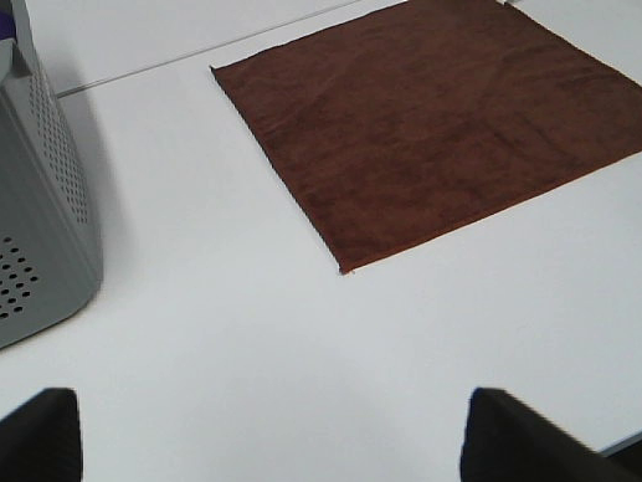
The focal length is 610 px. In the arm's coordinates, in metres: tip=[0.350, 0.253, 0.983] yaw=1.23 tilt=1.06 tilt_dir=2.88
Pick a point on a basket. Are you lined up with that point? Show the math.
Basket: pixel (4, 263)
Spot straight below the gripper: below the image
Gap right in the image: about -0.197 m
Gap up in the image: about 0.208 m
Image right, in the arm's axes = (cos(yaw), sin(yaw)) = (cos(1.23), sin(1.23)) = (0.334, 0.942)
Image up, in the arm's axes = (-sin(yaw), cos(yaw)) = (-0.942, 0.334)
Move = gap right * image right + gap up * image up = -0.197 * (0.334, 0.942) + 0.208 * (-0.942, 0.334) = (-0.262, -0.116) m
Target = tip + move = (0.350, 0.253) + (-0.262, -0.116) = (0.088, 0.137) m
Distance to move = sqrt((-0.262)^2 + (-0.116)^2) = 0.287 m
Lined up (within 0.02 m)? 0.287 >= 0.02, so no
